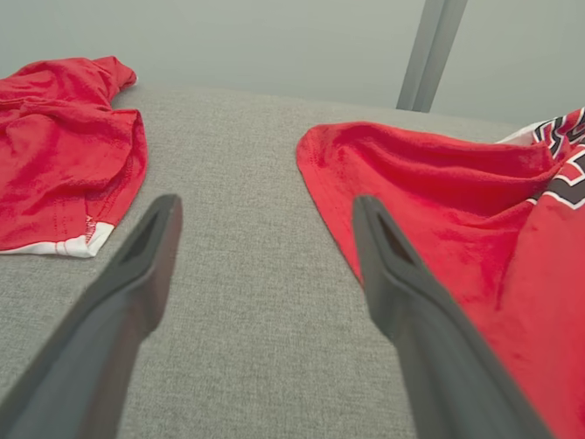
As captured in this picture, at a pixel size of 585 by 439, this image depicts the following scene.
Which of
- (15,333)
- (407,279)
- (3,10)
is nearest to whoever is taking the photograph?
(407,279)

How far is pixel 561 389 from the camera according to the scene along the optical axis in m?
0.210

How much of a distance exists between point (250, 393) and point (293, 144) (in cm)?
22.9

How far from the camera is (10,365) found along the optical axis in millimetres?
195

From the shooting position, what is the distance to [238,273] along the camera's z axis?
0.254 metres

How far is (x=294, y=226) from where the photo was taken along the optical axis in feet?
0.954

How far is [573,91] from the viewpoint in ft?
2.643

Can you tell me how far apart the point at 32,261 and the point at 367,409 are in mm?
199

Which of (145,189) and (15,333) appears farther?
(145,189)

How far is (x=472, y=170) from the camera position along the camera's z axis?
31.3 cm

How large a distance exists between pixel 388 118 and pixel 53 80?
1.117 ft

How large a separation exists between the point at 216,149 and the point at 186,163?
0.111 feet

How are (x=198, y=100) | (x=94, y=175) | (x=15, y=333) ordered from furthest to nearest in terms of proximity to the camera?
1. (x=198, y=100)
2. (x=94, y=175)
3. (x=15, y=333)

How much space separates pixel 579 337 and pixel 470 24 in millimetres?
660

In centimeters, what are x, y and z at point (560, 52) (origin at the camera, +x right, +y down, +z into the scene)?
(47.0, -29.5, 76.3)

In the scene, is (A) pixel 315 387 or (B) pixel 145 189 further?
(B) pixel 145 189

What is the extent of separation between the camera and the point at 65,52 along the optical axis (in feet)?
2.441

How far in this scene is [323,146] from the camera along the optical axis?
351mm

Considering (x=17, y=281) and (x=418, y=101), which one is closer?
(x=17, y=281)

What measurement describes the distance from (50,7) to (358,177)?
70.0cm

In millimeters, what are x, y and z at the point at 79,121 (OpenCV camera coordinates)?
(-160, -73, 304)

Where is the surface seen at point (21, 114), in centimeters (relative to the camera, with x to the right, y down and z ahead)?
(-20.9, -8.0, 30.6)

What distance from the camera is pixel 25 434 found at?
55 millimetres
